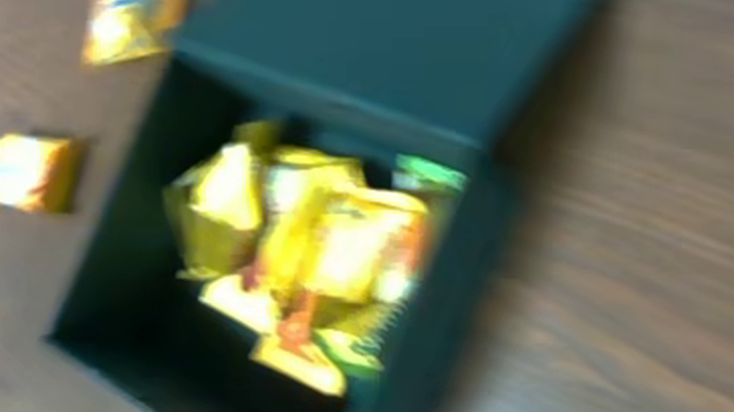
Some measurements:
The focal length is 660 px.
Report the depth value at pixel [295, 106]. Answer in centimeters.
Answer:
39.3cm.
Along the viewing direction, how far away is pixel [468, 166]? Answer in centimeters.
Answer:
28.9cm.
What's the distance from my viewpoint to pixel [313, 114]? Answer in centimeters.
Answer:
38.7cm.
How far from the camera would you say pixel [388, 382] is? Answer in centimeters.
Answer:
29.1cm.
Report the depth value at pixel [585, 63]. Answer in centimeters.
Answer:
35.8cm.
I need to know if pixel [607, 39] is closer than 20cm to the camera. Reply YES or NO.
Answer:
NO.
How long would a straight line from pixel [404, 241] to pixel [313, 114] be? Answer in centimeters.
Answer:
9.9cm.
